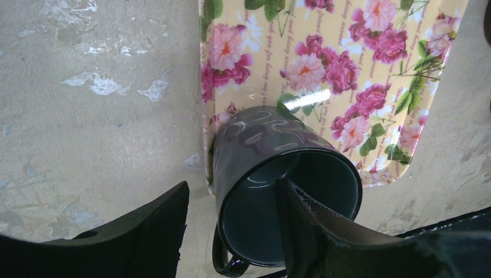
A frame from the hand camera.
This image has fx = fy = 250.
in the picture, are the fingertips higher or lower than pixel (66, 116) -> lower
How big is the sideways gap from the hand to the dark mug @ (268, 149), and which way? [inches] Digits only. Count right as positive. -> +0.7
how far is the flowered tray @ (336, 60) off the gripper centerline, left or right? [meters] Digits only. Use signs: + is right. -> +0.081
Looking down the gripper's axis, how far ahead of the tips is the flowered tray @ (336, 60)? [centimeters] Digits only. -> 10.8
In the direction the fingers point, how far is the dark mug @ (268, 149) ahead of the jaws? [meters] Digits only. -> 0.006
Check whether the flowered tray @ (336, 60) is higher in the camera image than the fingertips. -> yes
